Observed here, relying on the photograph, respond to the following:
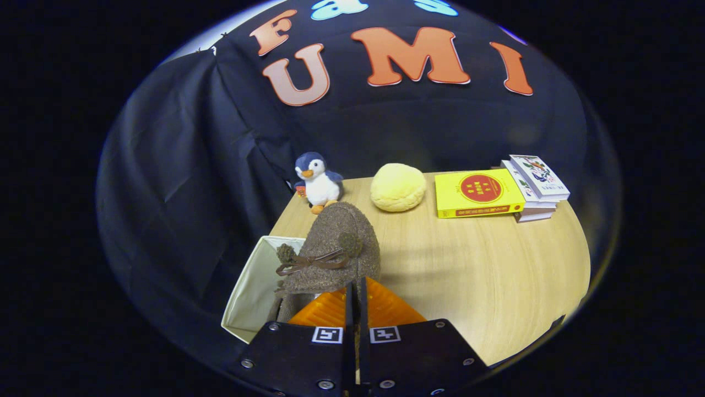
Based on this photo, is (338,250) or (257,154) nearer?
(338,250)

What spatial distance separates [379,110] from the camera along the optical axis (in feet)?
1.907

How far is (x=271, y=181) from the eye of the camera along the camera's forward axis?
94.6cm

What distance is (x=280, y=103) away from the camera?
648mm

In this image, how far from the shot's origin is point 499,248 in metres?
0.341

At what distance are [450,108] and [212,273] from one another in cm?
127.2

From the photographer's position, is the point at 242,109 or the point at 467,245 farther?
the point at 242,109

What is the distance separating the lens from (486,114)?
0.441m

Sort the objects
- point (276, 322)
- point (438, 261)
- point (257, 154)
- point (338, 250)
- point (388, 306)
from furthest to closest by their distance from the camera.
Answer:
point (257, 154) → point (438, 261) → point (338, 250) → point (388, 306) → point (276, 322)

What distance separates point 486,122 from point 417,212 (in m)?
0.471

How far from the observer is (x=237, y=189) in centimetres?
82.1

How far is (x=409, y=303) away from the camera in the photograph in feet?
1.044

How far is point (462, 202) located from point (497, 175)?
0.190 m

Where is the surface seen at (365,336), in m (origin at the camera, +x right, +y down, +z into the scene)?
(0.004, 0.071, 0.065)

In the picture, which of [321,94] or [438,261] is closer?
[438,261]

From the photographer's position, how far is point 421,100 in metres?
0.499

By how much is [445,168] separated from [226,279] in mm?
1199

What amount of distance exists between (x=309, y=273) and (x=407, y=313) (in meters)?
0.083

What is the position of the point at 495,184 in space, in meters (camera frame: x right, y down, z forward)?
(0.410, -0.072, 0.424)

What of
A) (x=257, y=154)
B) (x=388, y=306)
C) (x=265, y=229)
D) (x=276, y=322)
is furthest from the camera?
(x=265, y=229)

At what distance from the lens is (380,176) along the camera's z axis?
0.518 meters

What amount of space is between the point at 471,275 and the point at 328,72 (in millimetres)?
852

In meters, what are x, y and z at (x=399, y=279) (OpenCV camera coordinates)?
(0.093, 0.190, 0.372)
